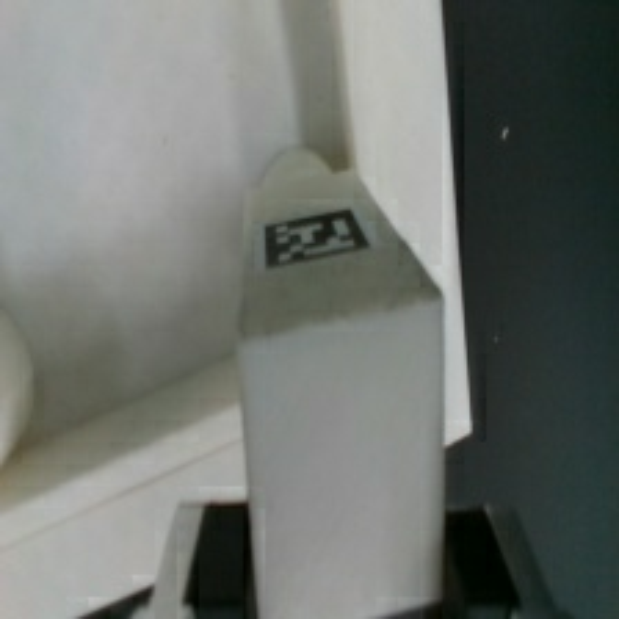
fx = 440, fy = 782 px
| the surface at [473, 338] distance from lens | 16.7 cm. |
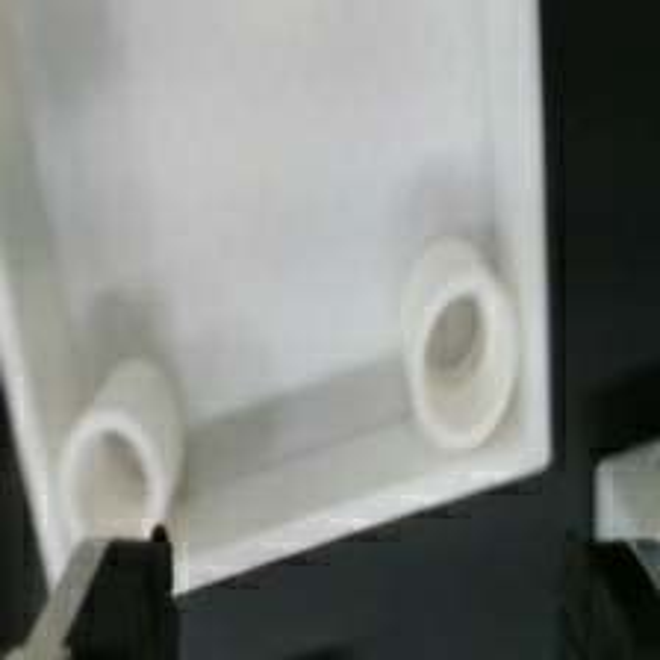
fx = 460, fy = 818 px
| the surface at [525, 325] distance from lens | 16.1 cm. |
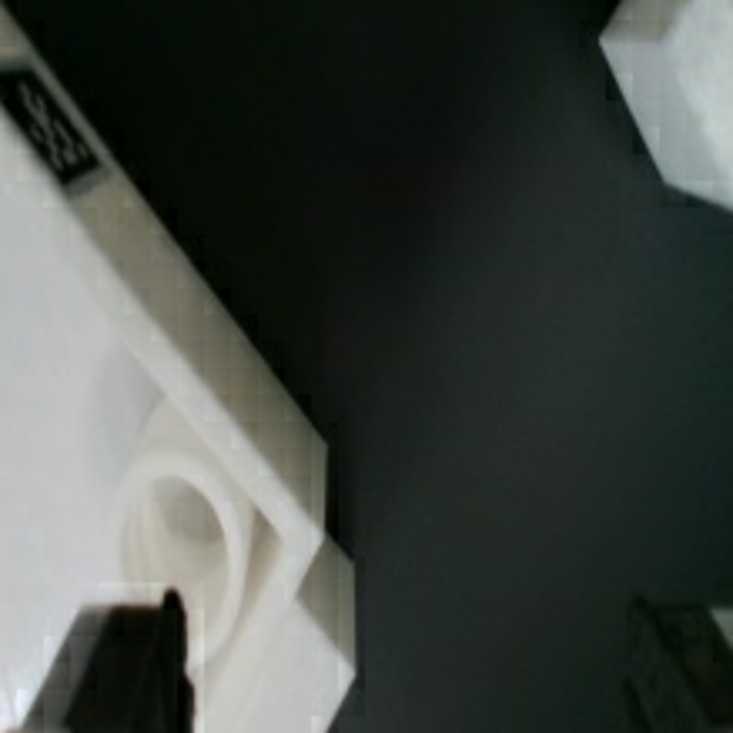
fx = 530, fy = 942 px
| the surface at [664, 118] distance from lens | 12.6 cm. |
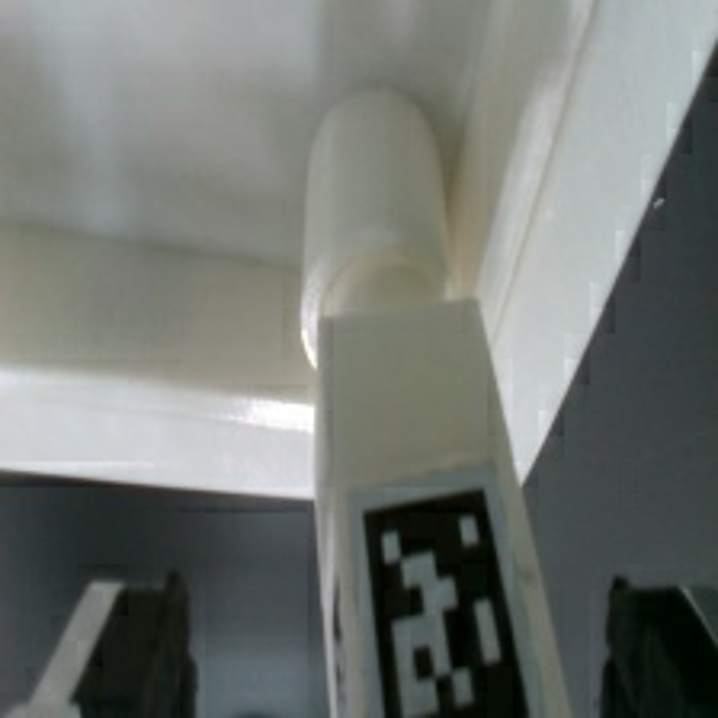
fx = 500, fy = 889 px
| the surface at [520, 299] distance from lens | 10.3 cm. |
